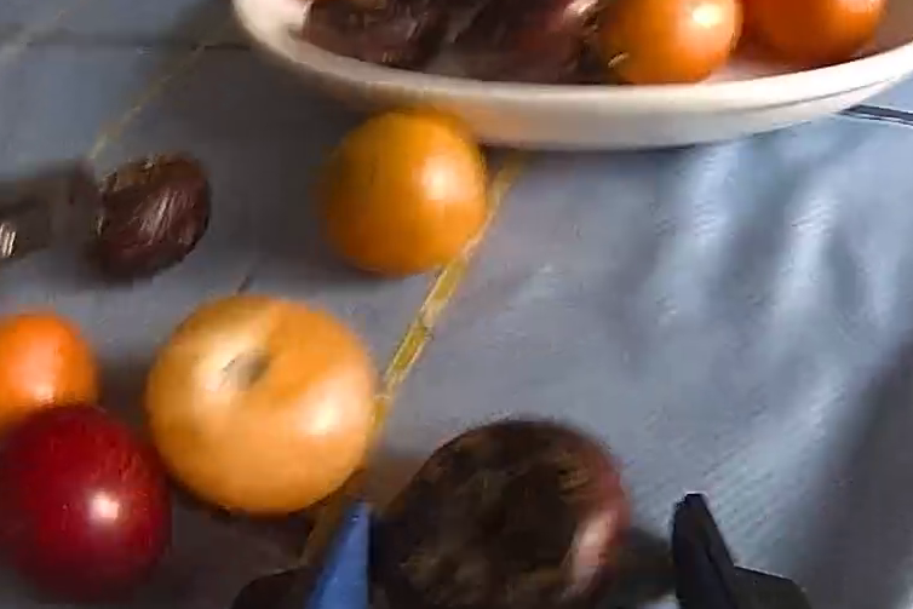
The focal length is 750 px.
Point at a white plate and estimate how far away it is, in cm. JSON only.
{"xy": [557, 125], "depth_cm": 16.4}
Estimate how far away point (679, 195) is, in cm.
18.7
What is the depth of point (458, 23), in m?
0.22
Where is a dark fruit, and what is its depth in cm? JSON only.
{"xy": [497, 551], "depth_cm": 11.0}
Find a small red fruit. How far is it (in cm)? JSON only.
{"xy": [73, 497], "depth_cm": 11.0}
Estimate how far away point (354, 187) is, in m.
0.16
